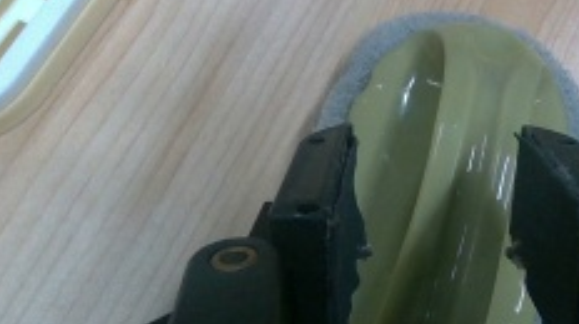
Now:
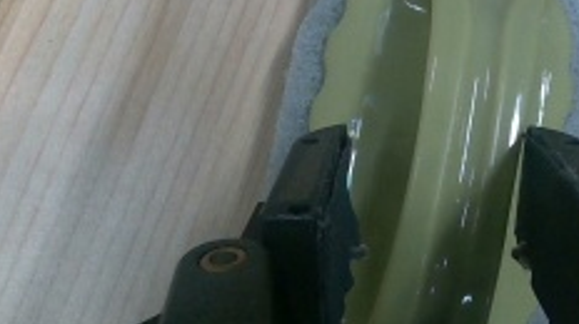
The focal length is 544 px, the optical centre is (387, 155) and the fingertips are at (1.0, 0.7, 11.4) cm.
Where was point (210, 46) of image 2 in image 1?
[249, 107]
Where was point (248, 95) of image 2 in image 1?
[277, 152]
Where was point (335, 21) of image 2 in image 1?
[360, 89]
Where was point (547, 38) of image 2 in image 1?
[542, 115]
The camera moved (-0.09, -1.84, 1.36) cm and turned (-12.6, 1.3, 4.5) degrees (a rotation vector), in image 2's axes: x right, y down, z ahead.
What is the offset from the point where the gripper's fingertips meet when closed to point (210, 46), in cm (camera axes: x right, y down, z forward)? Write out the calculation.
Same point in image 1: (249, 107)
Lens distortion: small
Without the rotation = (249, 107) rotated by (12.6, -1.3, -4.5) degrees = (221, -6)
Shift in y = -6 - 46 = -52 px
Pixels from centre = -6 - 155 = -161 px
Depth = (focal length * move down - pixels from centre * move ahead) / shift = (544 * (-1.84) - (-161) * 1.36) / (-52) = (-1000.96 - (-218.96)) / (-52) = -782 / (-52) = 15.0 cm
Right of the camera = (x - centre x) * depth / focal length = (210 - 387) * 15.0 / 544 = -4.9 cm
Down from the camera = (y - centre y) * depth / focal length = (46 - 155) * 15.0 / 544 = -3.0 cm
Offset = (right, down, depth) - fingertips = (-4.9, -3.0, 15.0) - (1.0, 0.7, 11.4) = (-5.9, -3.7, 3.6) cm
Between the fingers? no
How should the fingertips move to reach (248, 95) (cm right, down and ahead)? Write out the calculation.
Same point in image 1: (277, 152)
Lens distortion: small
Without the rotation = (277, 152) rotated by (12.6, -1.3, -4.5) degrees = (257, 40)
Shift in y = 40 - 95 = -55 px
Pixels from centre = 40 - 155 = -115 px
Depth = (focal length * move down - pixels from centre * move ahead) / shift = (544 * (-1.84) - (-115) * 1.36) / (-55) = (-1000.96 - (-156.4)) / (-55) = -844.56 / (-55) = 15.4 cm
Right of the camera = (x - centre x) * depth / focal length = (248 - 387) * 15.4 / 544 = -3.9 cm
Down from the camera = (y - centre y) * depth / focal length = (95 - 155) * 15.4 / 544 = -1.7 cm
Offset = (right, down, depth) - fingertips = (-3.9, -1.7, 15.4) - (1.0, 0.7, 11.4) = (-4.9, -2.4, 4.0) cm
Between the fingers? no
